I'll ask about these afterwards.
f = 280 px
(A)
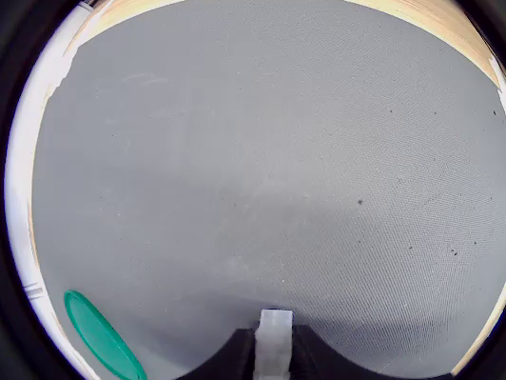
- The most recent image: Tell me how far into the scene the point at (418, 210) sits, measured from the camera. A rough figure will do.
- 7cm.
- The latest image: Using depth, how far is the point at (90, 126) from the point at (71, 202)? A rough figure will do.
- 5cm.
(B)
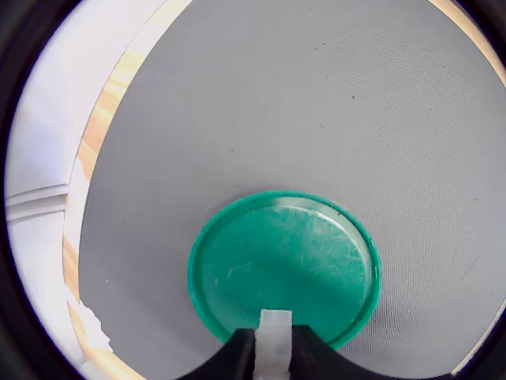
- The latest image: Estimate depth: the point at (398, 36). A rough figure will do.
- 9cm.
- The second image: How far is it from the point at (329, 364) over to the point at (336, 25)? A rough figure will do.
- 14cm.
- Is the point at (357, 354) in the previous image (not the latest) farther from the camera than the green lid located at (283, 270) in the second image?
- No.
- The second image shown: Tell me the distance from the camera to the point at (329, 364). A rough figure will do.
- 5cm.
